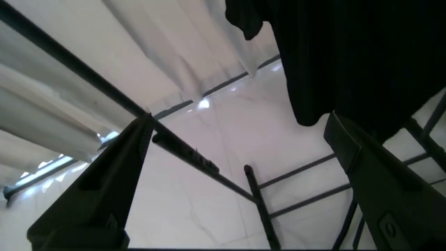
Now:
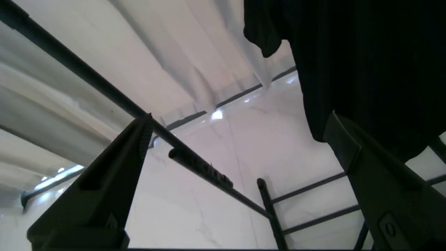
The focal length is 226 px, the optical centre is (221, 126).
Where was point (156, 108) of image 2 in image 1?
[142, 99]
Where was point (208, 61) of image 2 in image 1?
[193, 48]
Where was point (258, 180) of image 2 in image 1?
[245, 166]
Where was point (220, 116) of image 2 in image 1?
[207, 105]
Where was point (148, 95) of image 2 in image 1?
[133, 84]
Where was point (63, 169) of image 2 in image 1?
[44, 163]
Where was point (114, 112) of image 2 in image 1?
[98, 103]
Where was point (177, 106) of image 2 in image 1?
[163, 95]
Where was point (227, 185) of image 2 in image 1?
[213, 170]
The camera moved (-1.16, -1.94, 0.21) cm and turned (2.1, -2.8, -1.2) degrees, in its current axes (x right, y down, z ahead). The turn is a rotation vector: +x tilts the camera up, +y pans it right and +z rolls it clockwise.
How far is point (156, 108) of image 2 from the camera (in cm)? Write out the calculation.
In image 1: (142, 99)
Lens distortion: small
Without the rotation = (142, 99) rotated by (-2.1, 2.8, 1.2) degrees = (155, 106)
Shift in y = 106 - 108 = -2 px, too small to triangulate
Depth ~ 150.0 cm
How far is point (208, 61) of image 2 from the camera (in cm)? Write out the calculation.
In image 1: (193, 48)
Lens distortion: small
Without the rotation = (193, 48) rotated by (-2.1, 2.8, 1.2) degrees = (206, 57)
Shift in y = 57 - 61 = -4 px, too small to triangulate
Depth ~ 129.3 cm
